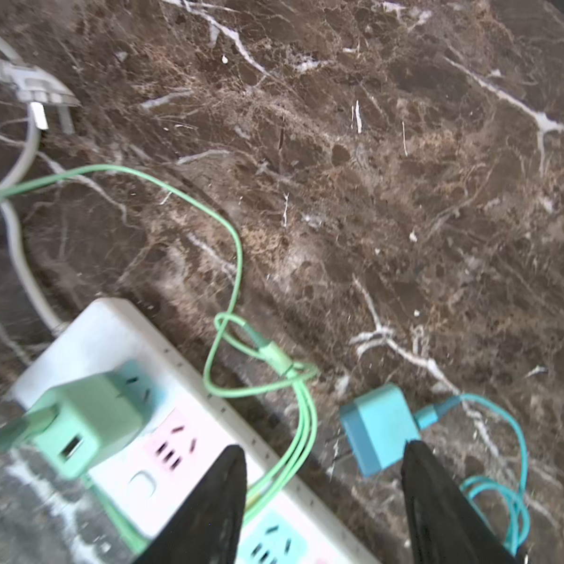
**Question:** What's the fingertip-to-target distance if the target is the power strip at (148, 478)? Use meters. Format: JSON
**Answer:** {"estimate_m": 0.166}

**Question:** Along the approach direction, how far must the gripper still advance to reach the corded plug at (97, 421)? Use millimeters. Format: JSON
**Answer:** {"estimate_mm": 51}

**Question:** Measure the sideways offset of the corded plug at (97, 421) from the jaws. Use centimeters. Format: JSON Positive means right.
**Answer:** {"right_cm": -11.7}

